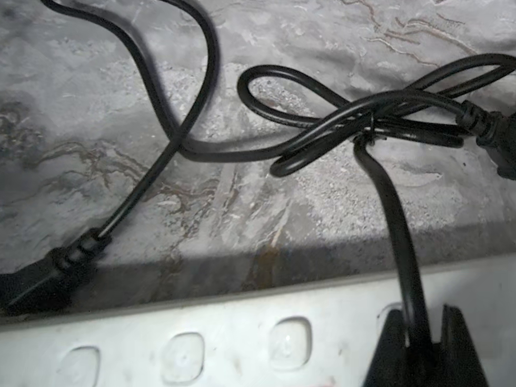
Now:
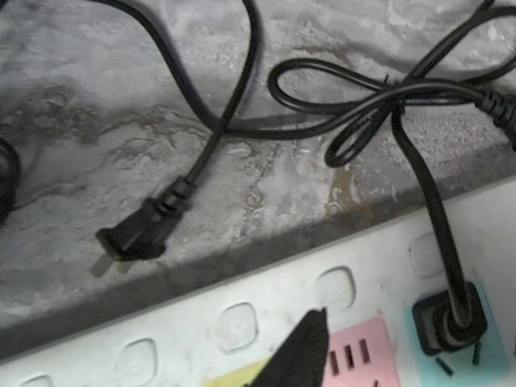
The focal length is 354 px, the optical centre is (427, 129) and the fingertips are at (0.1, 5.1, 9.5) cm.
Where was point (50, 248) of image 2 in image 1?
out of view
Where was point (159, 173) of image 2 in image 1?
[86, 213]
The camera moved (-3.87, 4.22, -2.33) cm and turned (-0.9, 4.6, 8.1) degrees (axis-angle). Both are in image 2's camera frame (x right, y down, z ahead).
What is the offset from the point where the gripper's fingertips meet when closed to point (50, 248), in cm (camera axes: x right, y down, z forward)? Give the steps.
Same point in image 1: out of view, so can't triangulate
Depth ≈ 18.6 cm
Right of the camera ≈ -19.9 cm
Down from the camera ≈ 5.9 cm
From the fingertips = (right, down, depth) - fingertips = (-19.9, 5.9, 18.6) - (0.1, 5.1, 9.5) = (-20.0, 0.8, 9.1) cm
Between the fingers? no
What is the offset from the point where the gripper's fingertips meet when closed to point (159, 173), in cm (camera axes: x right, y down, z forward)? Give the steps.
Same point in image 1: (86, 213)
Lens distortion: small
Without the rotation = (86, 213) rotated by (0.9, -4.6, -8.1) degrees = (45, 267)
Disparity in x = 45 - 159 = -114 px
Pixels from centre = 45 - 427 = -382 px
Depth = (focal length · move right - pixels from centre · move ahead) / disparity = (354 · (-3.87) - (-382) · (-2.33)) / (-114) = (-1369.98 - 890.06) / (-114) = -2260.04 / (-114) = 19.8 cm
Right of the camera ≈ -15.0 cm
Down from the camera ≈ 2.3 cm
From the fingertips = (right, down, depth) - fingertips = (-15.0, 2.3, 19.8) - (0.1, 5.1, 9.5) = (-15.1, -2.8, 10.3) cm
Between the fingers? no
